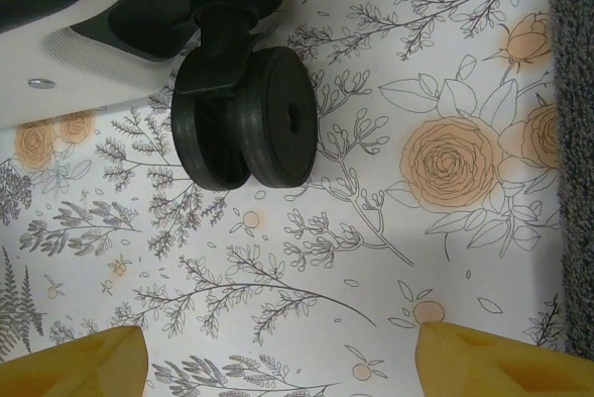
How much approach distance remains between the fingertips and the black spinner wheel located at column 245, row 118 (cm)?
6.9

Do I correct left or right to get aligned with the black spinner wheel located at column 245, row 118?
left

Would you say the end effector should go up or down, in its camera view, to point directly at the black spinner wheel located at column 245, row 118?
up

